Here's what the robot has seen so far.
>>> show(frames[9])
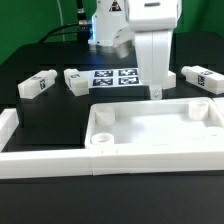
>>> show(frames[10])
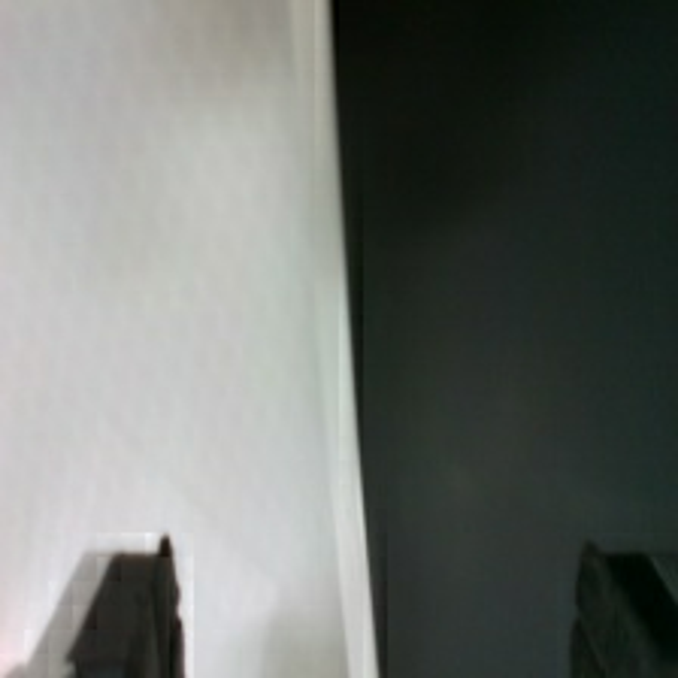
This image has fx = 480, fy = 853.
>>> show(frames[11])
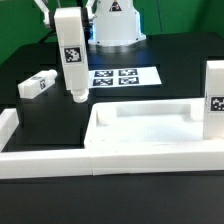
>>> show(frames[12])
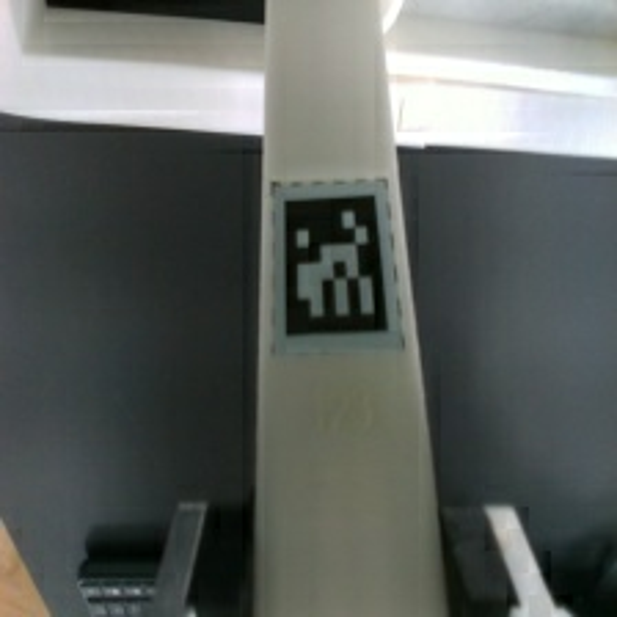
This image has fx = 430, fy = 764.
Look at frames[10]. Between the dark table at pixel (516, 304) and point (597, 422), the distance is 3.3 cm.
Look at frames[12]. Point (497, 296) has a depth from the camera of 32.4 cm.
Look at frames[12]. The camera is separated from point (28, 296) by 31.5 cm.
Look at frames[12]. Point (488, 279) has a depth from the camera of 31.7 cm.
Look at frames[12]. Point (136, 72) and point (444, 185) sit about 18.7 cm from each other.
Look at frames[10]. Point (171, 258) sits 11.8 cm from the camera.
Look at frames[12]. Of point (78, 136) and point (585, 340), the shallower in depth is point (78, 136).
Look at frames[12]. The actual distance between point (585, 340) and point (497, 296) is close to 8.4 cm.
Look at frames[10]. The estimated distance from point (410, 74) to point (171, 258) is 6.3 cm.
